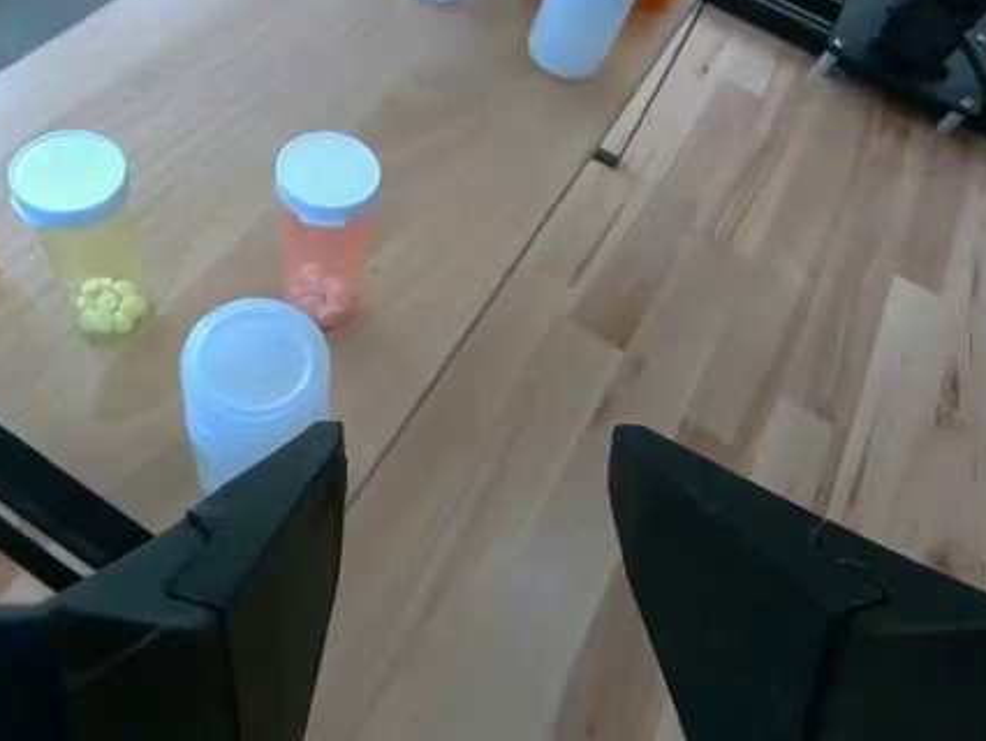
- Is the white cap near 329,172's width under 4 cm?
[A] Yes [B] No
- A
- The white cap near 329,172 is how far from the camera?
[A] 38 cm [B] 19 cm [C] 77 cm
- B
